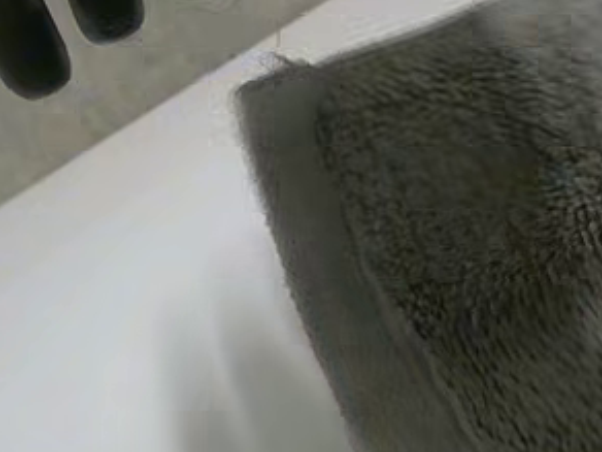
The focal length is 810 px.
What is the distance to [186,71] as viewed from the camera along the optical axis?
58.1cm

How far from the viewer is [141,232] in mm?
395

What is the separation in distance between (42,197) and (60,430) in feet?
0.965

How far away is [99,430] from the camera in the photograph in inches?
10.49

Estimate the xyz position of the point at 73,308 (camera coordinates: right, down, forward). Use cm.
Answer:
(-10.0, 3.7, 36.3)

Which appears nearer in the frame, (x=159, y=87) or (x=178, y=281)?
(x=178, y=281)

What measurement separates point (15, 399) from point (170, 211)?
119 mm

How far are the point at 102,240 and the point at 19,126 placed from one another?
0.197 metres

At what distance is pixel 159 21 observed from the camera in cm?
56.6

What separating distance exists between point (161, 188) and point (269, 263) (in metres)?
0.148

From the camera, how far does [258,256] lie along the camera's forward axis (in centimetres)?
30.8

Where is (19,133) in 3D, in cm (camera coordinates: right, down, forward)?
(-19.4, -6.4, 57.2)

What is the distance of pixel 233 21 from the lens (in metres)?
0.577

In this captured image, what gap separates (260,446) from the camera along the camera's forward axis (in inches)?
8.52

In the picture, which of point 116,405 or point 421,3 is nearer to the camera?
point 116,405

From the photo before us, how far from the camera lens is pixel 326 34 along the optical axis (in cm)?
50.9

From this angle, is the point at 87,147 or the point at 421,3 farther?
the point at 87,147
